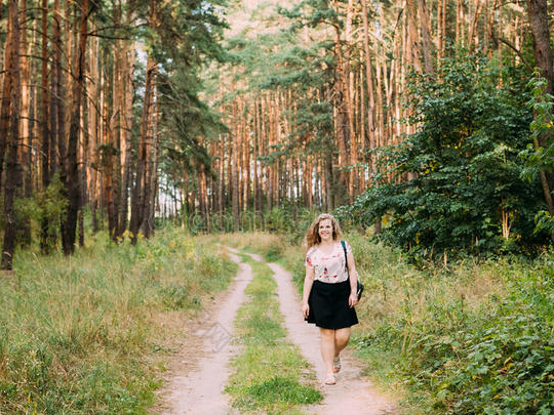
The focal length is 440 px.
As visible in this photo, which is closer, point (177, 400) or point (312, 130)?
point (177, 400)

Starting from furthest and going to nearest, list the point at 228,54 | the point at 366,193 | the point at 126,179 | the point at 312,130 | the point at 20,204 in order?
1. the point at 312,130
2. the point at 228,54
3. the point at 126,179
4. the point at 20,204
5. the point at 366,193

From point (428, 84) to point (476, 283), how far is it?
178 inches

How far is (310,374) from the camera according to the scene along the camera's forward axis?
18.5ft

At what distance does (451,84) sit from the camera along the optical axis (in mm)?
9217

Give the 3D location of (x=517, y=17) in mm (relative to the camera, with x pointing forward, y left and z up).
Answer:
(23591, -12845, 10138)

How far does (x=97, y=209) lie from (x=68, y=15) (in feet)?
65.8

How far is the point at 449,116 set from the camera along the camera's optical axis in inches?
358

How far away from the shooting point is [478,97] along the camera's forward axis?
8.61m

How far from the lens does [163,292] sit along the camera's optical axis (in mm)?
9661

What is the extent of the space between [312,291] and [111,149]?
42.5 ft

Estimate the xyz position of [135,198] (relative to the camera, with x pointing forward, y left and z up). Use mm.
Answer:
(19413, 6280, 411)

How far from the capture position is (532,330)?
4.10 metres

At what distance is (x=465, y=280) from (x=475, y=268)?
1.60 feet

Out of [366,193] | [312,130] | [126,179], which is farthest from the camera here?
[312,130]

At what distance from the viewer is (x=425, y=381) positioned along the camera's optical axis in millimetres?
4644

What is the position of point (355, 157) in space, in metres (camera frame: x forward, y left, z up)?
(23.30, -4.16, 2.67)

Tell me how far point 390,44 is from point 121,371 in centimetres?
2267

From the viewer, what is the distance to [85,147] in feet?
82.1

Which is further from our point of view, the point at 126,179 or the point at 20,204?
the point at 126,179

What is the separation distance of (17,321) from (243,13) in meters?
37.9

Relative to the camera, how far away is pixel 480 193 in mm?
8486

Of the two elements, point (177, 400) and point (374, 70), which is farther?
point (374, 70)
